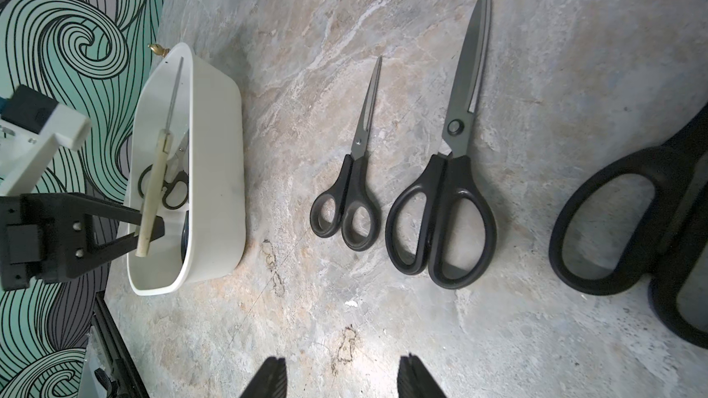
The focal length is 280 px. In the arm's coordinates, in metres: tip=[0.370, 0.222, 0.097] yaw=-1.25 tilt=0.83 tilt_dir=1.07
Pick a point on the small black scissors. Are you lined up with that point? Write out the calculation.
Small black scissors: pixel (347, 192)
Spot straight below the gripper: (432, 314)
Offset right in the image ≈ -0.062 m
Offset up in the image ≈ 0.077 m
Image right, in the arm's axes = (cos(yaw), sin(yaw)) = (cos(-1.25), sin(-1.25)) = (0.315, -0.949)
Image up, in the arm's axes = (-sin(yaw), cos(yaw)) = (0.949, 0.315)
Move = offset right × image right + offset up × image up = -0.062 × (0.315, -0.949) + 0.077 × (0.949, 0.315) = (0.054, 0.083) m
New position = tip + move = (0.370, 0.222) + (0.054, 0.083) = (0.424, 0.305) m
Length of the move = √(0.054² + 0.083²) = 0.099 m
Lined up (within 0.02 m)? 0.099 ≥ 0.02, so no
